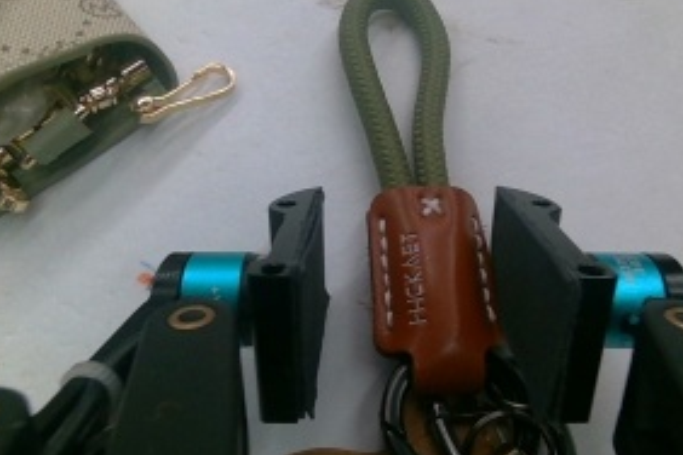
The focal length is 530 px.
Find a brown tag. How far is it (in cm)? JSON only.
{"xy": [432, 286], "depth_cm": 9.5}
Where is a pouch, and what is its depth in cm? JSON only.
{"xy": [8, 71], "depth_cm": 10.4}
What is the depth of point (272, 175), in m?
0.124
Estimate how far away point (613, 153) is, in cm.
12.5
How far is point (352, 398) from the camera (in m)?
0.102
